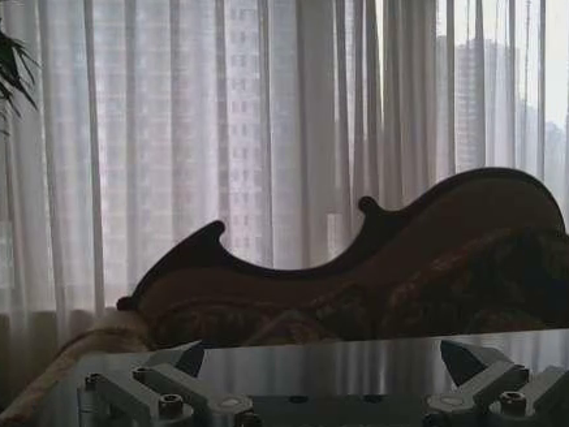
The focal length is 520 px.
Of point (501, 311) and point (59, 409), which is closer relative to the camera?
point (59, 409)

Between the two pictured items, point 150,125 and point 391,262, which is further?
point 150,125

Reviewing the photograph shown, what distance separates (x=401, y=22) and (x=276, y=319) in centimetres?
165.4

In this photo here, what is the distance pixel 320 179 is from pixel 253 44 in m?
0.683

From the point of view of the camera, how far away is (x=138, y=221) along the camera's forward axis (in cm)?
230.2

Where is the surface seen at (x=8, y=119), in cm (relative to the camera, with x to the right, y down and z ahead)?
(-119.0, -40.6, 224.5)

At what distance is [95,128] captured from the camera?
2.266 meters

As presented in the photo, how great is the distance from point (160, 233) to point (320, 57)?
1.098 metres

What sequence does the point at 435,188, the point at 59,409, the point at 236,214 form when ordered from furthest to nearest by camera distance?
the point at 236,214 > the point at 435,188 > the point at 59,409

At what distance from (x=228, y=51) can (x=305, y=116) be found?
45.1 centimetres

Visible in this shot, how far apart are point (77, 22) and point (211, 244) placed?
1229 millimetres

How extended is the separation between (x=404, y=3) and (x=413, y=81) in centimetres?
37.3

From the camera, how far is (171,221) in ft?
7.619

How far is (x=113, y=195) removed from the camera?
2286 mm

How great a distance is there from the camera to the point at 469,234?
71.19 inches

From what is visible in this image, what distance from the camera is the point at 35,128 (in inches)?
88.94

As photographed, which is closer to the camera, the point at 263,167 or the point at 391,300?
the point at 391,300

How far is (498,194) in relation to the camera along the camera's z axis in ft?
6.130

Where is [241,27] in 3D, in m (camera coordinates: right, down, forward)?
(-0.193, -0.838, 2.352)

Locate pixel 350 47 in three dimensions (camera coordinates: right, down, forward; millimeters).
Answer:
(313, -781, 2434)

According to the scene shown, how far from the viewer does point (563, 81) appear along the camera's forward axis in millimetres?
2586

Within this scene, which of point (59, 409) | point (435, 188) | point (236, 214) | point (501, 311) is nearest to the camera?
point (59, 409)

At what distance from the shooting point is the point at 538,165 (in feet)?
8.431
